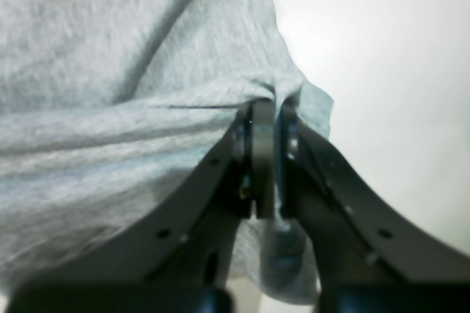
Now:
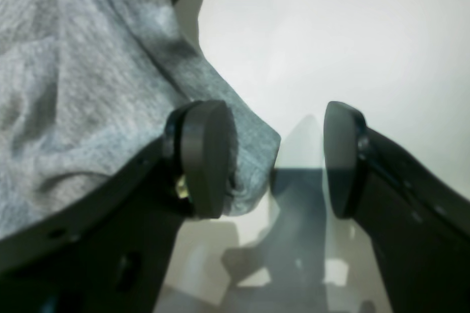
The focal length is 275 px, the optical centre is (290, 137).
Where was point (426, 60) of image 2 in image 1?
[356, 68]
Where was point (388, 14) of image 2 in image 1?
[340, 43]
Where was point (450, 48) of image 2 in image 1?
[366, 64]
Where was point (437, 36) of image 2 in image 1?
[361, 57]
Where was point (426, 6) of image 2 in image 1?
[357, 42]
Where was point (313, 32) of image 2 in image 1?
[306, 46]
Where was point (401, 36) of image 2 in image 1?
[346, 55]
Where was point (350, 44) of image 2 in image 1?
[322, 55]
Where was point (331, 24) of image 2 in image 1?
[315, 43]
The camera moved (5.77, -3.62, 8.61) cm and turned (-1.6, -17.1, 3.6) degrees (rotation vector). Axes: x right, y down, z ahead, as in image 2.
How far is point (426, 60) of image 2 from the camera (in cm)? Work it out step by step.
Same point in image 1: (356, 68)
Lens distortion: small
Corrected for the turn = (356, 68) rotated by (1.6, 17.1, -3.6) degrees = (448, 43)
Disparity in x = 448 − 426 = 22 px
Pixels from centre = 448 − 290 = 158 px
Depth = (focal length × move right − pixels from centre × move ahead) / disparity = (275 × 5.77 − 158 × 8.61) / 22 = (1586.75 − 1360.38) / 22 = 226.37 / 22 = 10.3 cm
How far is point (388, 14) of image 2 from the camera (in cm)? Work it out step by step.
Same point in image 1: (340, 43)
Lens distortion: small
Corrected for the turn = (340, 43) rotated by (1.6, 17.1, -3.6) degrees = (426, 18)
Disparity in x = 426 − 388 = 38 px
Pixels from centre = 426 − 290 = 136 px
Depth = (focal length × move right − pixels from centre × move ahead) / disparity = (275 × 5.77 − 136 × 8.61) / 38 = (1586.75 − 1170.96) / 38 = 415.79 / 38 = 10.9 cm
